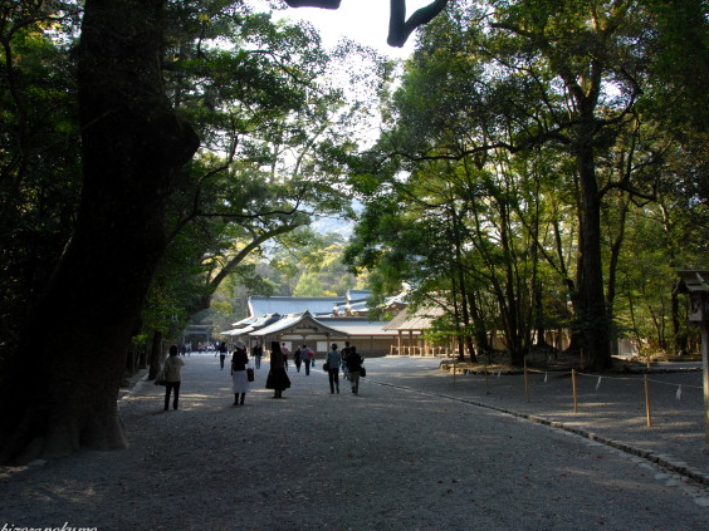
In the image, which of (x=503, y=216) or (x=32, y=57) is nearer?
(x=32, y=57)

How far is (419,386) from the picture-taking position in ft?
65.1

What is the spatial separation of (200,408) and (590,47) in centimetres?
1194

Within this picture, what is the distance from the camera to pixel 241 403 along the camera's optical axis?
44.6 ft

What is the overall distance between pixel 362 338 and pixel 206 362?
12.0m

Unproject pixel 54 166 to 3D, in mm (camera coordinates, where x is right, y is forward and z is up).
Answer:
(-4781, 9050, 1582)

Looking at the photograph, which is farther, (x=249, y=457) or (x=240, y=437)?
(x=240, y=437)

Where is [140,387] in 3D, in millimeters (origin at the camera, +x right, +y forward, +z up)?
(-7367, 19774, -4184)

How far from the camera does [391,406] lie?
13243mm

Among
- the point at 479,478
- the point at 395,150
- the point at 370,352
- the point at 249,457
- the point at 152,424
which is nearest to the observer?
the point at 479,478

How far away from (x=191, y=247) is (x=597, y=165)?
11.5 meters

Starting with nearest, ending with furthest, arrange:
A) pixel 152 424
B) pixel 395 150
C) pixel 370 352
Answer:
1. pixel 152 424
2. pixel 395 150
3. pixel 370 352

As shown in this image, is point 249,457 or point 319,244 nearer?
point 249,457

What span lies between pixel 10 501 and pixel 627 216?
87.7 feet

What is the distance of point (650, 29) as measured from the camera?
13.0 metres

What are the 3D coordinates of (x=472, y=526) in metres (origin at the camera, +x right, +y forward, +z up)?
(0.92, 4.65, -2.05)

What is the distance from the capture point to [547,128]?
1666cm

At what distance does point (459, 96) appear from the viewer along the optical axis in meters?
14.9

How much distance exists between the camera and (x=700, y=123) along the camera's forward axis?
37.0ft

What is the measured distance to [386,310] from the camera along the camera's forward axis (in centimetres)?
3040

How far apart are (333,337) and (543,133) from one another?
27.2 metres

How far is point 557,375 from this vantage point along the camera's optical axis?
18.5 meters

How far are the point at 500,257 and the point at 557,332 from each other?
43.2ft
